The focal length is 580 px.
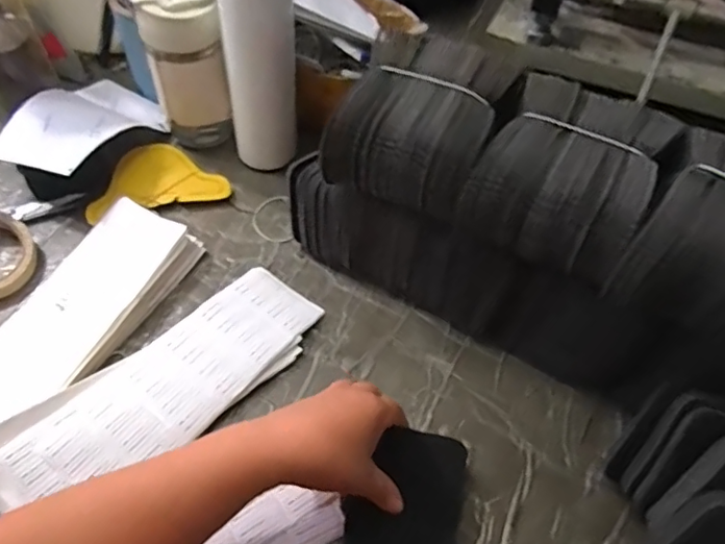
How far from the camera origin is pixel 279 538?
417mm

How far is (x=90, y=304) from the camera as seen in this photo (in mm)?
508

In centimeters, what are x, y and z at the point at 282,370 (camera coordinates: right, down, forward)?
(-7.2, 8.9, 50.2)

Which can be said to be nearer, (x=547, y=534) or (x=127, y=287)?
(x=547, y=534)

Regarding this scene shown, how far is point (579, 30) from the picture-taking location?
74.1cm

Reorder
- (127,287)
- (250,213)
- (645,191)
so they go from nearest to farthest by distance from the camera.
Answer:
(645,191) → (127,287) → (250,213)

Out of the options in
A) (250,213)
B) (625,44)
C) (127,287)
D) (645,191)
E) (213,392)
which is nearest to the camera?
(645,191)

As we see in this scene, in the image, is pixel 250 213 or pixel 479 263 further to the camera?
pixel 250 213

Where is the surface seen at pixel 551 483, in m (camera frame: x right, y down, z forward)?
(0.149, 0.171, 0.464)

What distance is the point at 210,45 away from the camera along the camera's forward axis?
1.890 ft

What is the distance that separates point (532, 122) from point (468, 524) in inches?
11.94

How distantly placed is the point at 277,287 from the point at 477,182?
216 millimetres

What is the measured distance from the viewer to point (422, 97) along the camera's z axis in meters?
0.466

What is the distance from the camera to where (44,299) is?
508 millimetres

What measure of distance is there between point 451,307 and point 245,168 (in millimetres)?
286

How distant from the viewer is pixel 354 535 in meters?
0.408

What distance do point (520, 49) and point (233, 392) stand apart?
0.487 meters

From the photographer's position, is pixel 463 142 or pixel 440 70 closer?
pixel 463 142

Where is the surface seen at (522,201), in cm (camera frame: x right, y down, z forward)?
(10.7, -4.4, 42.8)

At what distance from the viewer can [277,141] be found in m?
0.636

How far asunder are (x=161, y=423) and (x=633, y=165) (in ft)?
1.290

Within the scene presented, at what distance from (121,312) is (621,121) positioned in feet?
1.398

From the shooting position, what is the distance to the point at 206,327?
50.5 centimetres
